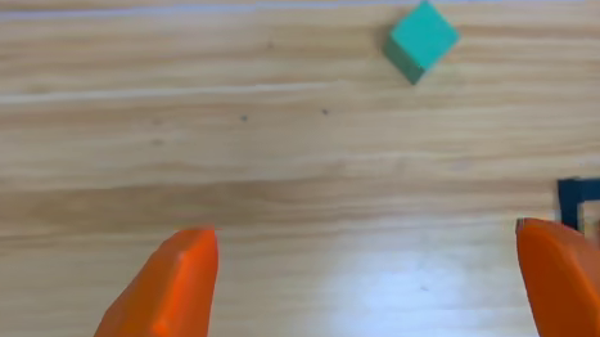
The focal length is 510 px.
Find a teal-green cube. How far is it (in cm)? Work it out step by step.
Pixel: (422, 36)
Endpoints: (395, 63), (444, 18)
Apparent size = sqrt((444 - 395)^2 + (63 - 18)^2) = 67 px
Real size ≈ 5.0 cm
Distance = focal length * real size / apparent size = 510 * 5.0 / 67 = 38.1 cm
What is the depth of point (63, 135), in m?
0.404
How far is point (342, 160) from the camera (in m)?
0.414
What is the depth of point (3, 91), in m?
0.403
